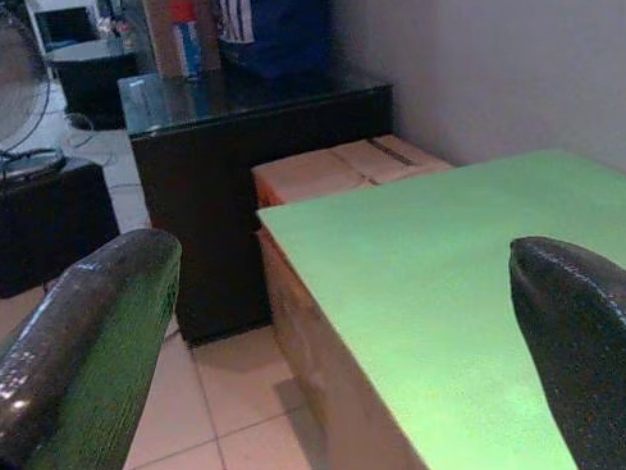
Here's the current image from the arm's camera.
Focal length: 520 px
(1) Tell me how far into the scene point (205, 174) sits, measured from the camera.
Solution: 931 mm
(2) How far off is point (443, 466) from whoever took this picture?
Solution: 326 mm
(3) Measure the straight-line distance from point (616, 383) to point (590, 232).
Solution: 546 mm
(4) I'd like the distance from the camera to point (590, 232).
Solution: 554 mm
